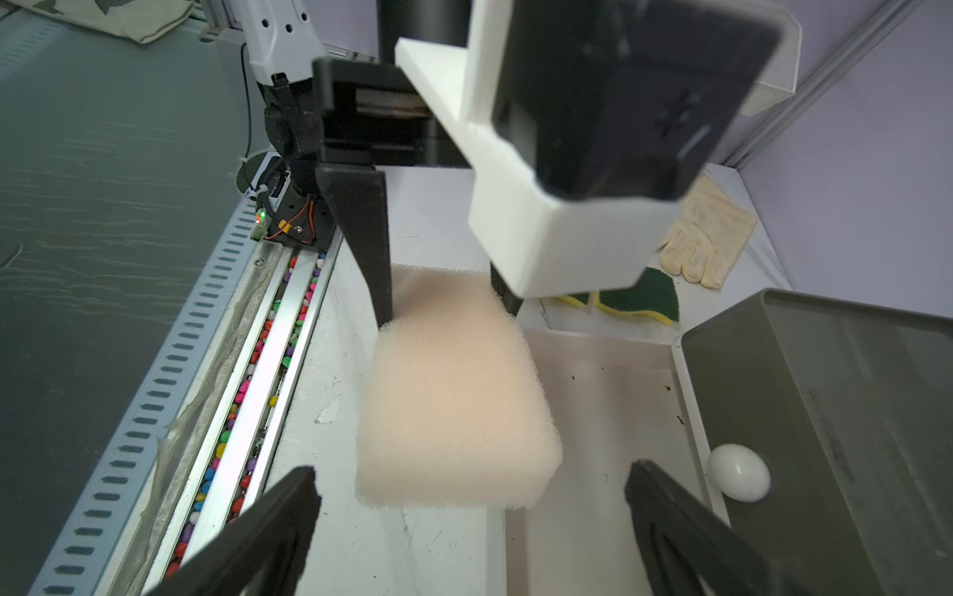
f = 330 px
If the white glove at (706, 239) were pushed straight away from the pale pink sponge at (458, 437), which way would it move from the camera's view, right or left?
right
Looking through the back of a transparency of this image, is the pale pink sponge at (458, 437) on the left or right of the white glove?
right
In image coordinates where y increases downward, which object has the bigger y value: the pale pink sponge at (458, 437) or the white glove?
the pale pink sponge
